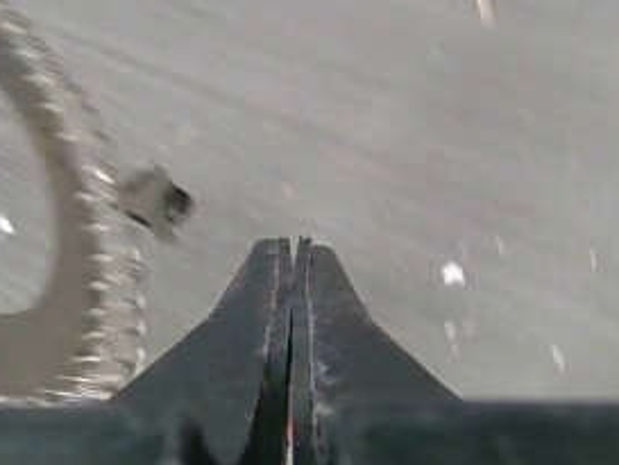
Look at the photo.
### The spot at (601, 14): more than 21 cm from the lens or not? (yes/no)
Yes.

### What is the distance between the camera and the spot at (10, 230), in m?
It's 0.544 m away.

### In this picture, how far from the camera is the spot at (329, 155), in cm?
Approximately 49.3 cm.

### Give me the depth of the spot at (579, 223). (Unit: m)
Roughly 0.438 m from the viewpoint.

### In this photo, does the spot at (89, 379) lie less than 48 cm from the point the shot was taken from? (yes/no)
Yes.

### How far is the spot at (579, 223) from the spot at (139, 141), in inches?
Just about 10.2 in.

